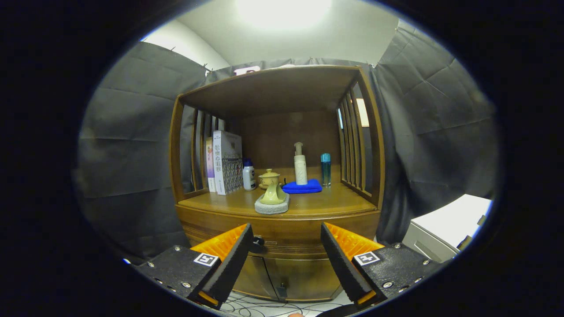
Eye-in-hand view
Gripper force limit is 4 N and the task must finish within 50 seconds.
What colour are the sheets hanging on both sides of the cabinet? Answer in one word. grey
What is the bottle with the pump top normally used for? dispensing liquid such as soap or lotion
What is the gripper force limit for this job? 4 N
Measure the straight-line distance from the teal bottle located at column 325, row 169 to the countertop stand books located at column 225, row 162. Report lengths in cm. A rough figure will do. 36 cm.
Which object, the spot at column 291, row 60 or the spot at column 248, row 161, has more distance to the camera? The spot at column 291, row 60.
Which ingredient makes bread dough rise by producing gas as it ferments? yeast
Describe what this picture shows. A fisheye view of a wooden cabinet holding books, bottles, a folded cloth and a brush-like object, with two gripper jaws in front and dark sheets on either side.
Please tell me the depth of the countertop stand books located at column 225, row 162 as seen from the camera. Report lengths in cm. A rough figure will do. 47 cm.
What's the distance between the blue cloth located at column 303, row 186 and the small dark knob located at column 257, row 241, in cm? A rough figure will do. 25 cm.
